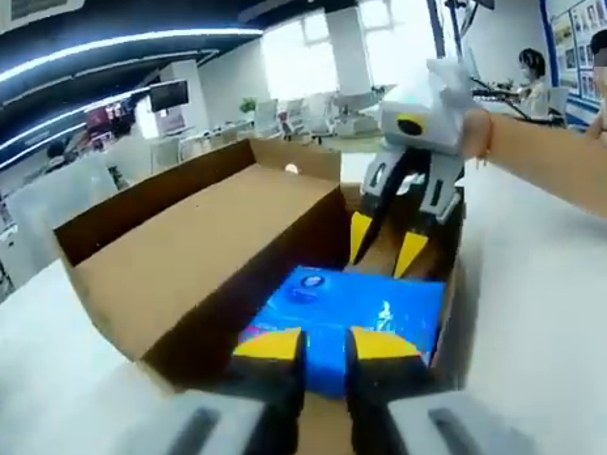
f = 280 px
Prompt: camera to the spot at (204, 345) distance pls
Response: Approximately 183 mm.

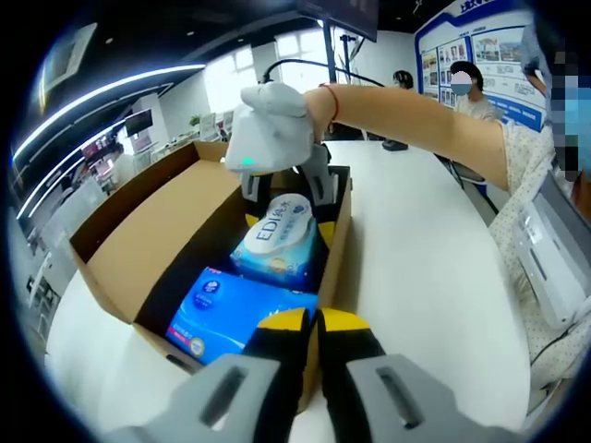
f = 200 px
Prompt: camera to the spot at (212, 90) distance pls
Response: Approximately 3526 mm.

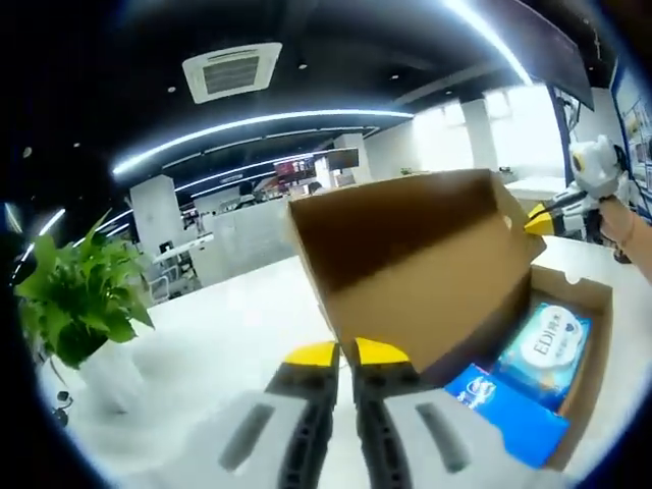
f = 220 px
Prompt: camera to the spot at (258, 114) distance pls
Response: Approximately 2842 mm.

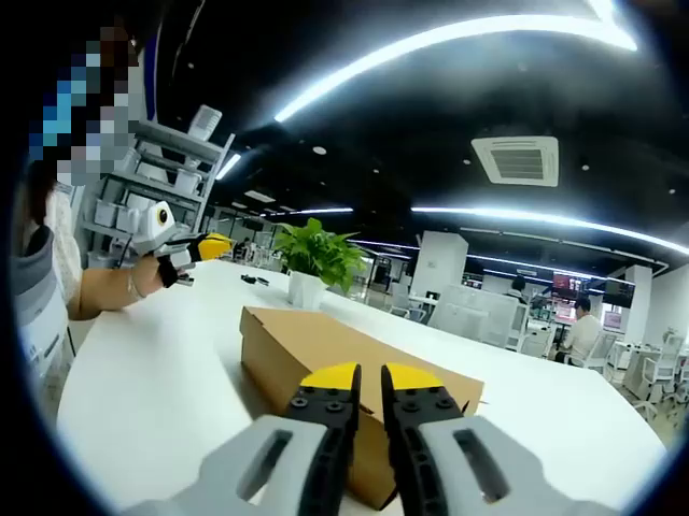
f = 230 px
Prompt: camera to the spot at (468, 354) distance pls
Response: Approximately 671 mm.

